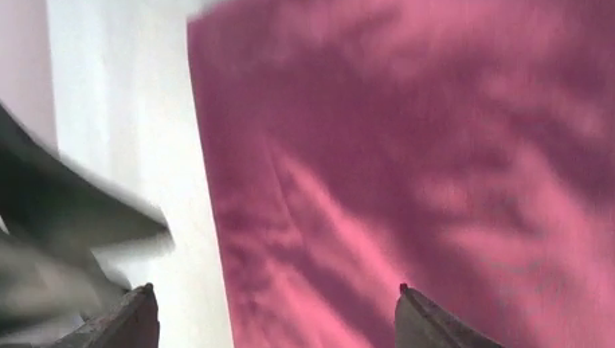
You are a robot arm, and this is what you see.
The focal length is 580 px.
1. Please determine how far apart point (292, 100) and point (288, 273) are. Answer in inches. A rough figure will do.
around 4 inches
2. depth of point (104, 81) relative to point (164, 26), how much more
Answer in inches. A rough figure will do.
around 4 inches
3. how far is it point (469, 266) to point (66, 167)
Answer in inches. A rough figure will do.
around 7 inches
4. From the camera, how far is point (181, 109), in inches? A rough figure will do.
around 15 inches
5. So is point (292, 100) further from the camera than 20 inches, would you say? True or false?
false
6. Tell me the distance from the camera to point (66, 167). Answer in inches. A rough figure will do.
around 10 inches
7. Is it the case that point (288, 273) lies farther from the camera than point (469, 266)? True or false?
true
8. I want to know how far point (104, 81) is from point (181, 109). Answer in inches. A rough figure will do.
around 6 inches
